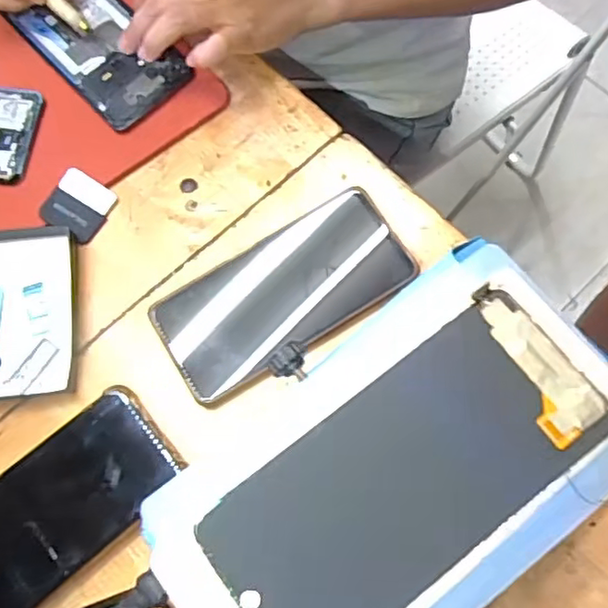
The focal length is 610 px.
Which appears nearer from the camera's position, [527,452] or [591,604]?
[527,452]

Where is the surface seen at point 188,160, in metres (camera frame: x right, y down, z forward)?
(-0.082, -0.102, 0.432)

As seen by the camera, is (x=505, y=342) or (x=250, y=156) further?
(x=250, y=156)

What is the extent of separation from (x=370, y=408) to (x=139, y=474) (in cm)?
17.9

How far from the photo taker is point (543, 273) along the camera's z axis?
113.5 centimetres

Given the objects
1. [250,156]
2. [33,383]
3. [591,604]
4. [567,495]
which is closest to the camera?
[567,495]

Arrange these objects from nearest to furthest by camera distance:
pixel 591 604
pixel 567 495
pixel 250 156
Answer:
1. pixel 567 495
2. pixel 591 604
3. pixel 250 156

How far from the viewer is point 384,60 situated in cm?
57.5

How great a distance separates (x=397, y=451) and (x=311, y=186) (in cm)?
23.0

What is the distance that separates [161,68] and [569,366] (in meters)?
0.340

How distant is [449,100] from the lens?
634 millimetres

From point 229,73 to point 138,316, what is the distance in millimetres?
195

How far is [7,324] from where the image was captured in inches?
15.54

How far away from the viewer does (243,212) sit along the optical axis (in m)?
0.420

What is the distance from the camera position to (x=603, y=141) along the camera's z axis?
3.877ft

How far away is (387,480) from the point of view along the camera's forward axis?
0.788ft

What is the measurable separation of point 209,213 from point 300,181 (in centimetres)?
6.7

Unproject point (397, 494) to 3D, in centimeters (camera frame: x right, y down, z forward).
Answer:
(3.7, 7.5, 23.8)

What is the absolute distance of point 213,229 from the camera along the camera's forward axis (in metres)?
0.417

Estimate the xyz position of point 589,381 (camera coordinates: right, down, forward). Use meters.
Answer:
(0.115, 0.031, 0.246)

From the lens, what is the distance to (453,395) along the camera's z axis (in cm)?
24.8

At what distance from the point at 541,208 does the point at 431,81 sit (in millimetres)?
632

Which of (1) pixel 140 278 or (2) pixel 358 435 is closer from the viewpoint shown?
(2) pixel 358 435
